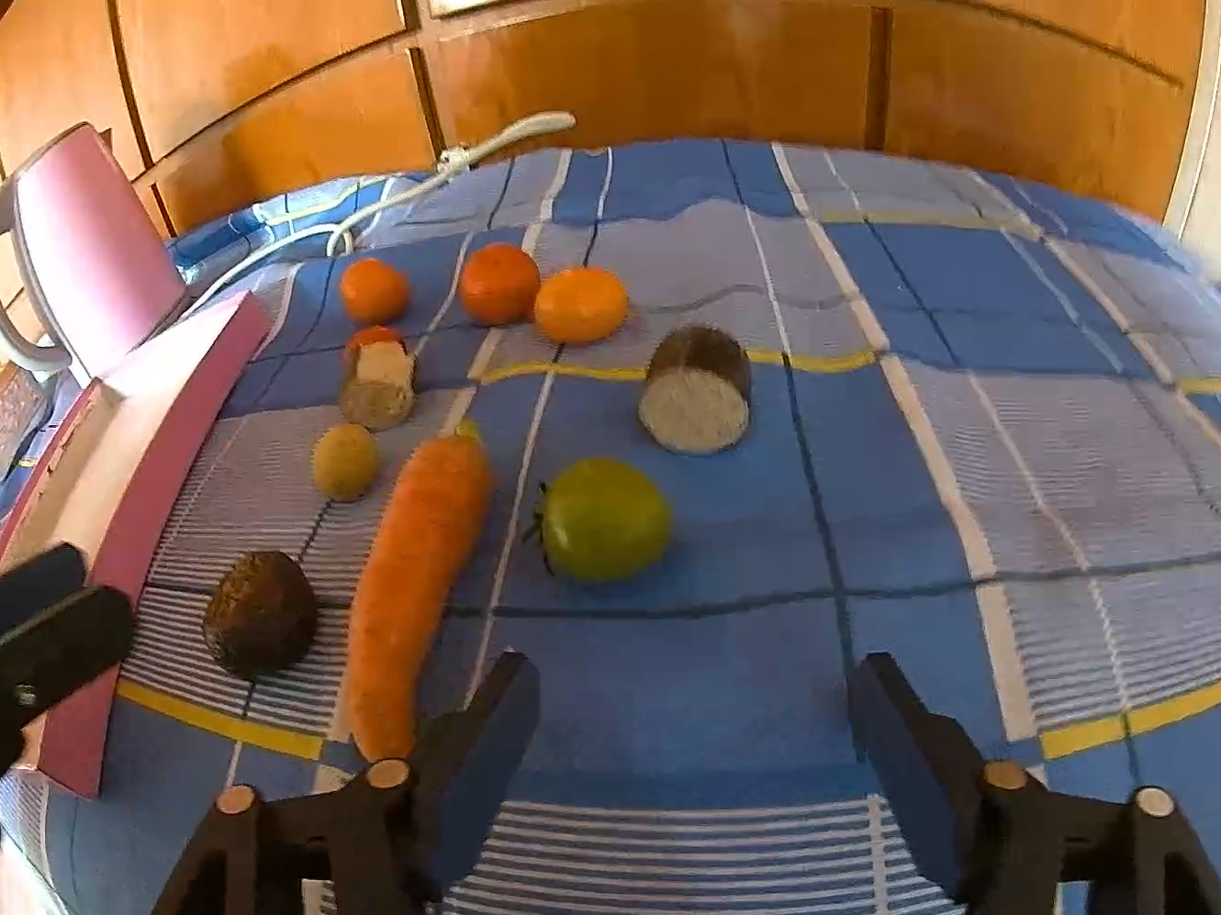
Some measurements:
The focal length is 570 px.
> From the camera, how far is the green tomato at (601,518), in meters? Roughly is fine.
0.14 m
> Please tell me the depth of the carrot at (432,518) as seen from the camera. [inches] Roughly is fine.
6 in
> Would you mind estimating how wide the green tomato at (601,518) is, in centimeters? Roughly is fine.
3 cm
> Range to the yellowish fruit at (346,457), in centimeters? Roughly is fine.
17 cm
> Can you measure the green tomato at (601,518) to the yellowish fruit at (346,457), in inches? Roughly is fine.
4 in
